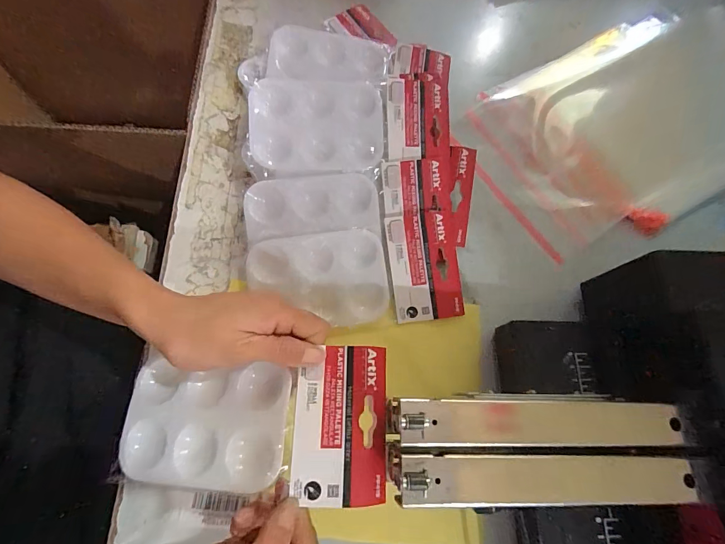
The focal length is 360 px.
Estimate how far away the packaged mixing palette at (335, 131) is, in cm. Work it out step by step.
Endpoints: (247, 126), (448, 126)
Real span ≈ 19.2 cm
Span in the image = 448 − 247 = 201 px
Distance = focal length × real span ÷ span in the image = 360 × 19.2 ÷ 201 = 34.4 cm
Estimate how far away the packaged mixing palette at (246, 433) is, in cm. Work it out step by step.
Endpoints: (120, 442), (385, 433)
Real span ≈ 18.1 cm
Span in the image = √((385 − 120)² + (442 − 433)²) = 265 px
Distance = focal length × real span ÷ span in the image = 360 × 18.1 ÷ 265 = 24.6 cm
